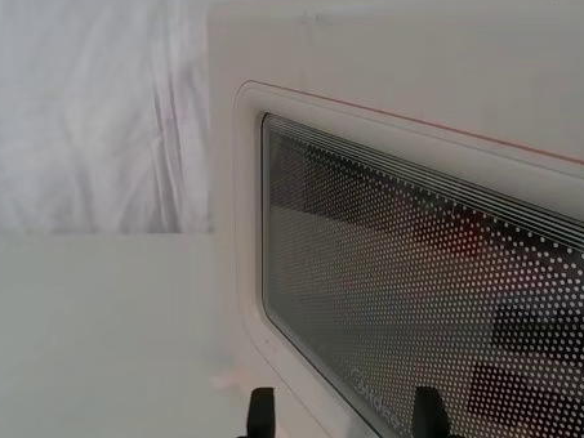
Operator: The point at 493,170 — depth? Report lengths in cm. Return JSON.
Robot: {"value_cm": 16.1}
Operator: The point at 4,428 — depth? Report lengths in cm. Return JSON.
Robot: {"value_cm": 34.5}
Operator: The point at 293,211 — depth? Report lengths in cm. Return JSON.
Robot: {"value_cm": 27.1}
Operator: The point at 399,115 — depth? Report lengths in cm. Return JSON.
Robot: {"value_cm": 18.3}
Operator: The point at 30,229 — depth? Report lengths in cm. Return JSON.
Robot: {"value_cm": 70.5}
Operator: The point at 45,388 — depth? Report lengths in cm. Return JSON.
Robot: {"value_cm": 38.1}
